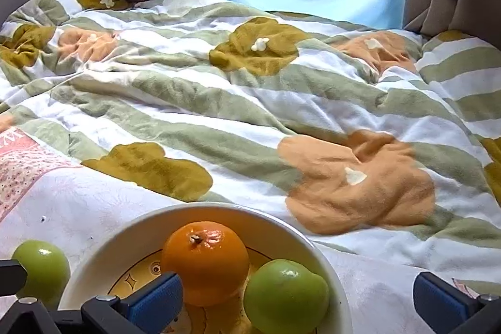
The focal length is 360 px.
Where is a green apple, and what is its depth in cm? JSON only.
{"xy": [285, 297], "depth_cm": 21.1}
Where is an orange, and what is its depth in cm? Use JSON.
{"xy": [207, 256], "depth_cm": 22.6}
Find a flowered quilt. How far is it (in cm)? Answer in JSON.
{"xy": [399, 146], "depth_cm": 65.7}
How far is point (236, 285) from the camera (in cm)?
23.3
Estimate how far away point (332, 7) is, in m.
1.28
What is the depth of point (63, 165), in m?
0.39
